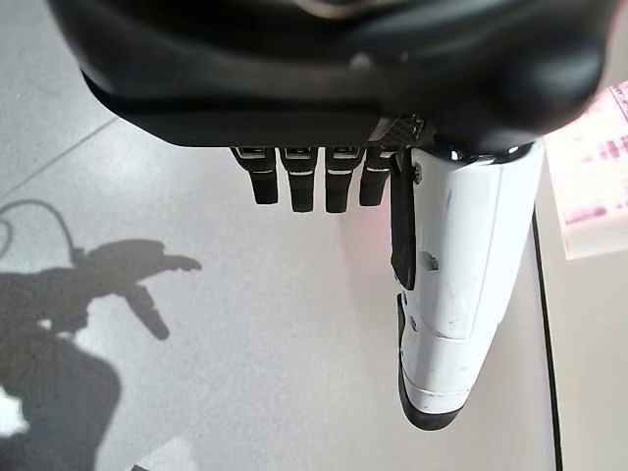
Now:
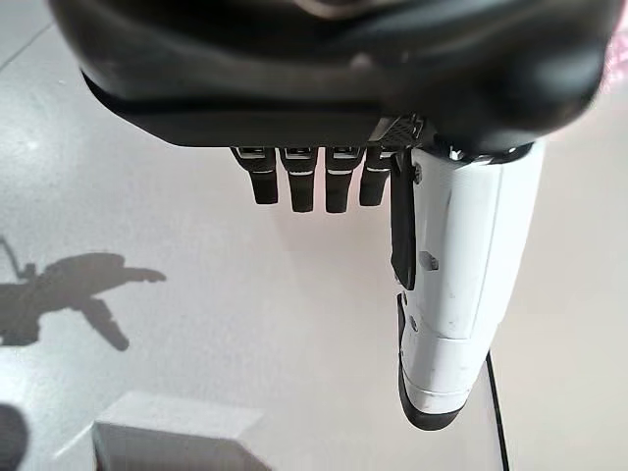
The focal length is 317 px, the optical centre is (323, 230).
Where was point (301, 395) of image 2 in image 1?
out of view
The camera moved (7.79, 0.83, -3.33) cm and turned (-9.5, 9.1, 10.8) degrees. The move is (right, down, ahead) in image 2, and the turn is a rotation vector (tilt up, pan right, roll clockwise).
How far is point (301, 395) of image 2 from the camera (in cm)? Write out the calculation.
Match in image 1: out of view, so can't triangulate
Depth by eye ~ 81.8 cm
